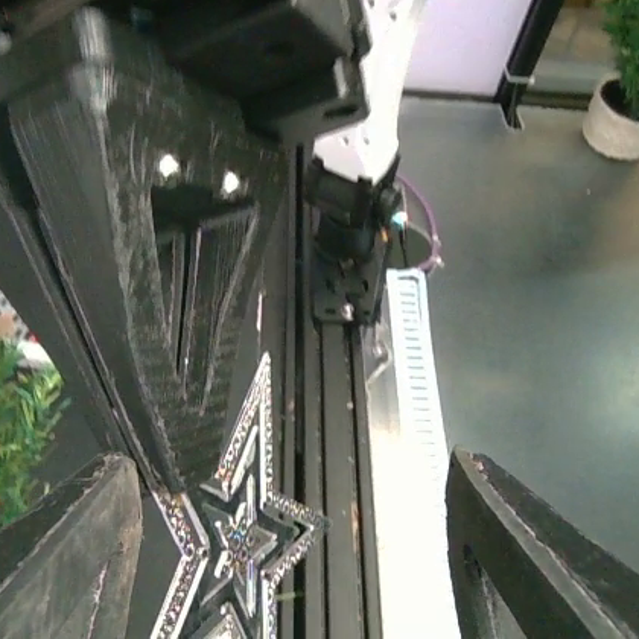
The fingertips will meet the star located at 265,531 after a gripper-frame move of 1 cm to the left, 5 cm down and 3 cm forward.
